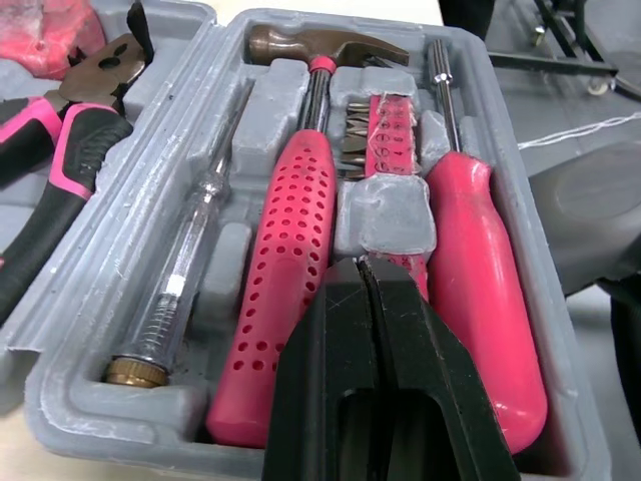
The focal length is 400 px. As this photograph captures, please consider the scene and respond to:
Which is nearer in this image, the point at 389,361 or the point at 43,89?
the point at 389,361

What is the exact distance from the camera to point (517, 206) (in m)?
0.12

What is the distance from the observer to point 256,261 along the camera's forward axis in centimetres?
10.4

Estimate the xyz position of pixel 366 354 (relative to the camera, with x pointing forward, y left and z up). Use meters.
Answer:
(0.061, -0.007, -0.017)

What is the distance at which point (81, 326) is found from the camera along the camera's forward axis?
0.09 meters

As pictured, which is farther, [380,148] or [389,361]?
[380,148]

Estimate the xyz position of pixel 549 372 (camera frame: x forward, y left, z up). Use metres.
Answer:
(0.089, -0.052, -0.030)

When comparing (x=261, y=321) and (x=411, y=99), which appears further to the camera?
(x=411, y=99)

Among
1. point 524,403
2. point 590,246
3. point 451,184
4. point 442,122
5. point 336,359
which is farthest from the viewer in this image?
point 590,246

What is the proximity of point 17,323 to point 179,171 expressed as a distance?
5.8 centimetres

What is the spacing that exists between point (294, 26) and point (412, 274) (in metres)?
0.14

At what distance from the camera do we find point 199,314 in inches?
4.08

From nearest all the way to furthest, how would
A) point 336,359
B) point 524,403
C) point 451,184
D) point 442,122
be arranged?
point 336,359 < point 524,403 < point 451,184 < point 442,122

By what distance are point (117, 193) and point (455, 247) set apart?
9.6 cm

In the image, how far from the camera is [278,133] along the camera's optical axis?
5.43 inches

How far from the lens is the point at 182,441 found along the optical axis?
0.08 metres

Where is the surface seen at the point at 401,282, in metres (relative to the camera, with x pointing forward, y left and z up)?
(0.079, -0.016, -0.008)

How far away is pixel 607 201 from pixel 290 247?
23.8 cm

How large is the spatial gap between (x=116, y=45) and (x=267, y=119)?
8.4 centimetres

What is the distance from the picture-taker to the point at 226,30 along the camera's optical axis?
0.566 feet

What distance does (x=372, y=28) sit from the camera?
187 millimetres

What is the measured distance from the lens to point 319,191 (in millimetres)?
120

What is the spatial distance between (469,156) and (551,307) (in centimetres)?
5.7
